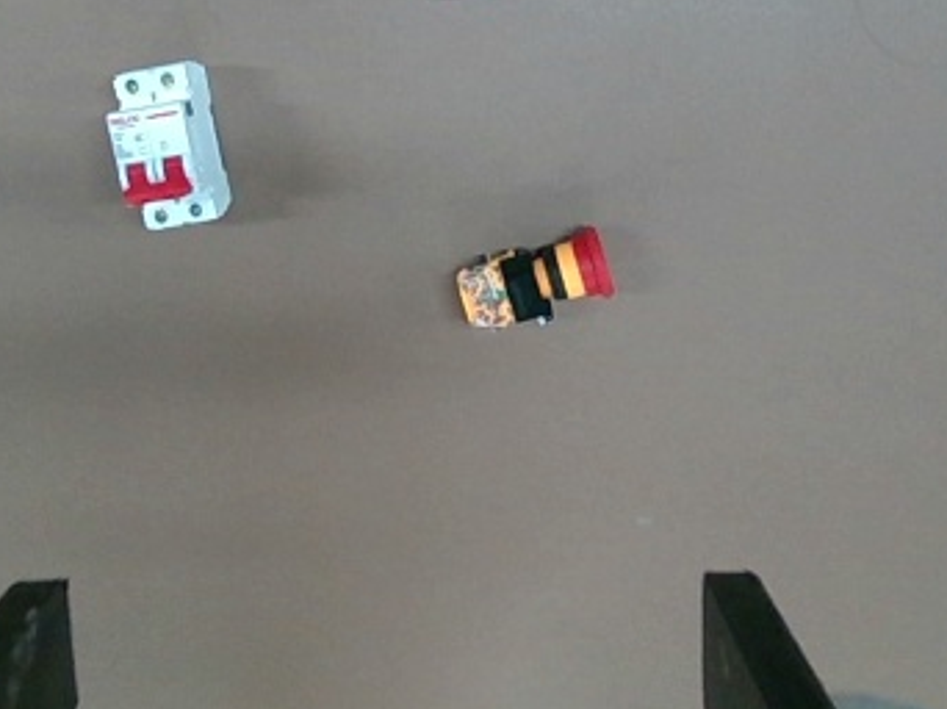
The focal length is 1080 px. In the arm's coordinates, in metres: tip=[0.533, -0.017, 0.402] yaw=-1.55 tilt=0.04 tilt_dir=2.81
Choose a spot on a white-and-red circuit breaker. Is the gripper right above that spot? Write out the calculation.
White-and-red circuit breaker: pixel (164, 131)
Going straight down, the gripper lands at: (440, 198)
Offset right in the picture ≈ -0.125 m
Offset up in the picture ≈ 0.043 m
Picture right, in the arm's axes = (cos(yaw), sin(yaw)) = (cos(-1.55), sin(-1.55)) = (0.021, -1.000)
Picture up, in the arm's axes = (-sin(yaw), cos(yaw)) = (1.000, 0.021)
Move = offset right × picture right + offset up × picture up = -0.125 × (0.021, -1.000) + 0.043 × (1.000, 0.021) = (0.040, 0.126) m
Goal = tip + move = (0.533, -0.017) + (0.040, 0.126) = (0.573, 0.109) m
Length of the move = √(0.040² + 0.126²) = 0.132 m
Lined up (within 0.02 m)? 0.132 ≥ 0.02, so no
